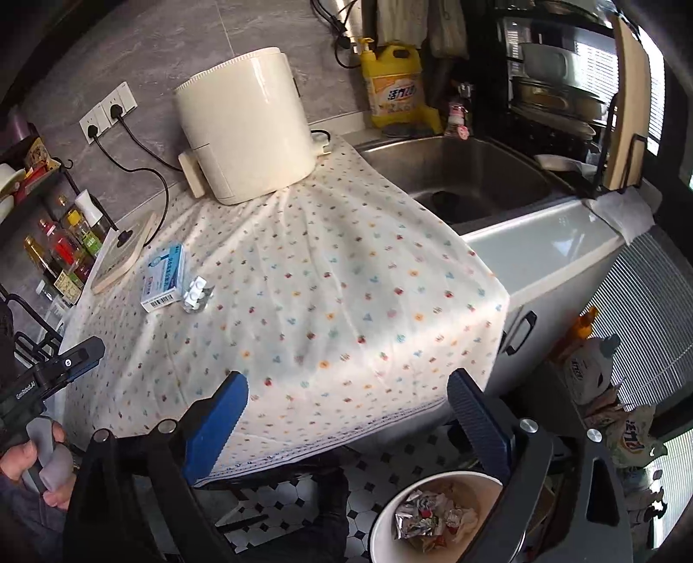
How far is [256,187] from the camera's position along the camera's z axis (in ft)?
1.346

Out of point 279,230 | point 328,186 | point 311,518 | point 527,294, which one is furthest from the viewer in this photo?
point 311,518

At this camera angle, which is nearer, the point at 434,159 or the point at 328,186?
the point at 328,186

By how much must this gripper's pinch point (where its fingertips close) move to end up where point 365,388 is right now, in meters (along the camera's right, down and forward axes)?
(0.017, 0.048, 0.107)

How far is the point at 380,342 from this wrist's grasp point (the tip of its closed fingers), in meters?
0.094

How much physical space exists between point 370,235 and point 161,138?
1.968ft

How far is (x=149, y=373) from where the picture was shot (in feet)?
0.801

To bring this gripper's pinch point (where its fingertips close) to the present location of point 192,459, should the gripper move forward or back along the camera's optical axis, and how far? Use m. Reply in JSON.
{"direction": "back", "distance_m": 0.070}

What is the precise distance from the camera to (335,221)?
0.336 metres

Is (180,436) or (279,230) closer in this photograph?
(180,436)

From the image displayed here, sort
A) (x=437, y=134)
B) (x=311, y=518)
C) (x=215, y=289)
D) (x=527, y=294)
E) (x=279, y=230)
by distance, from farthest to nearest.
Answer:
(x=311, y=518) > (x=437, y=134) > (x=279, y=230) > (x=215, y=289) > (x=527, y=294)

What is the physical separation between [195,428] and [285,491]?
1.154m

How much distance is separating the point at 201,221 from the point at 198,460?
1.554 feet

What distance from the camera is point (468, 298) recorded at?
0.224 meters

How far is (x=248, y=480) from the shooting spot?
0.644 meters

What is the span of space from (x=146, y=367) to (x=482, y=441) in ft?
1.137

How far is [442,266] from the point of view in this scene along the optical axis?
0.815 feet

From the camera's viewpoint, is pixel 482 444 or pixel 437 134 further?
pixel 437 134

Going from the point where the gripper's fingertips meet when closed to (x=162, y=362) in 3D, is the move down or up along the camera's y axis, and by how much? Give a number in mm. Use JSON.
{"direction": "down", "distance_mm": 41}

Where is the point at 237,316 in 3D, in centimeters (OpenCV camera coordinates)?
(-11.8, 2.1, 27.2)

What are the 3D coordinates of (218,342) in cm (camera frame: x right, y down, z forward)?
(-13.4, 4.8, 25.5)

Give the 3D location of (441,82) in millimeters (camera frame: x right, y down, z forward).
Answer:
(244, -549, 482)

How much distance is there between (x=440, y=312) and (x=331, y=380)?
0.361 feet

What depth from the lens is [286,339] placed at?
0.789 feet

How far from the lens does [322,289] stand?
0.884ft

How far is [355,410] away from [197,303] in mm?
227

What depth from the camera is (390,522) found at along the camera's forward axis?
32.5 cm
